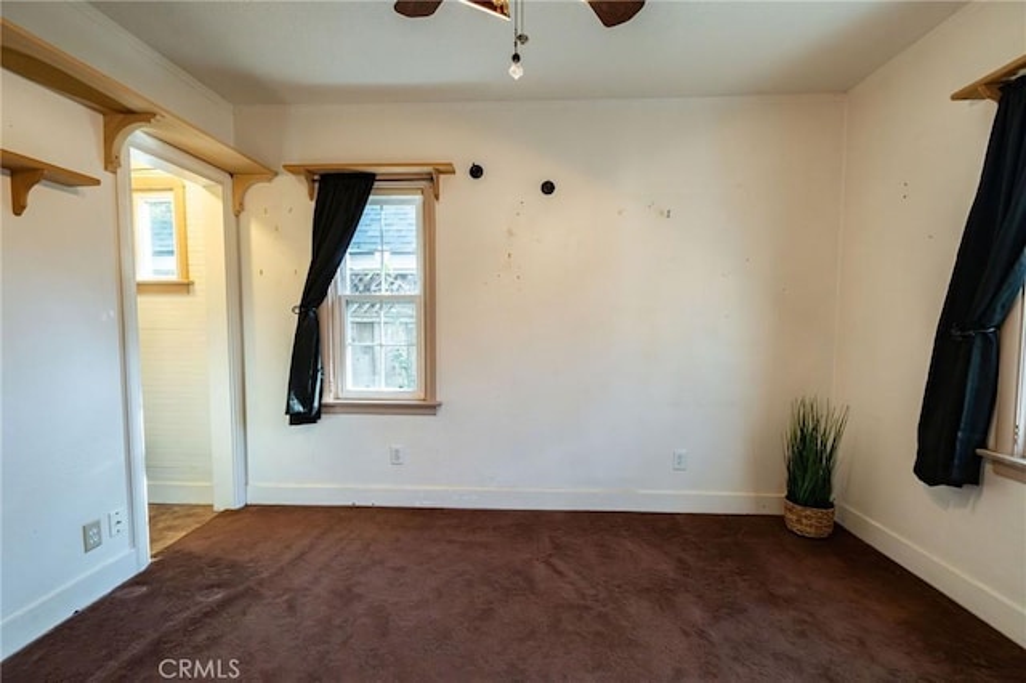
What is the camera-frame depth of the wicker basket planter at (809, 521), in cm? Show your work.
Opposite edges: (783, 516), (834, 524)
Real size across the view ≈ 29.6 cm
Apparent size = sqrt((834 - 783)^2 + (524 - 516)^2) = 52 px
Focal length ≈ 430 px
Depth = focal length * real size / apparent size = 430 * 29.6 / 52 = 244.8 cm
